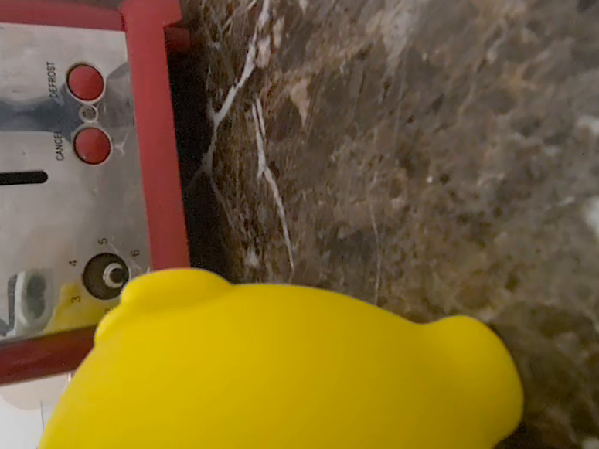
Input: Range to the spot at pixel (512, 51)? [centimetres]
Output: The camera is 11.3 centimetres from the spot at pixel (512, 51).
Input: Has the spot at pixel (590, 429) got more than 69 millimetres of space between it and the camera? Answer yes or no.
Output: yes
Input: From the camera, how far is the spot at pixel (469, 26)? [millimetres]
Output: Somewhere near 122 millimetres.
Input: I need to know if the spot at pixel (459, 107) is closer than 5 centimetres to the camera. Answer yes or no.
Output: no
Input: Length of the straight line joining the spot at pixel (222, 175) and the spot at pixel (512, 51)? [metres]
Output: About 0.171 metres, straight-line.
